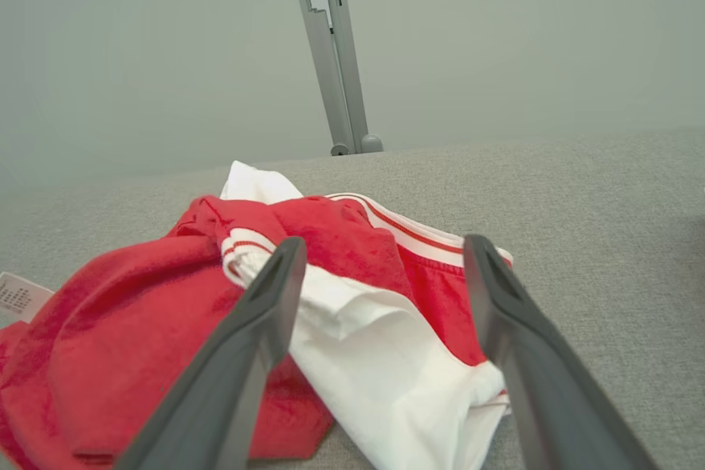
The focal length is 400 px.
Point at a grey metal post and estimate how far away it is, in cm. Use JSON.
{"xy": [329, 42], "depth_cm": 65.0}
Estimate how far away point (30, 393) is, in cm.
20.4
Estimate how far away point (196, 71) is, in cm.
68.7
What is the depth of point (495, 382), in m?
0.172
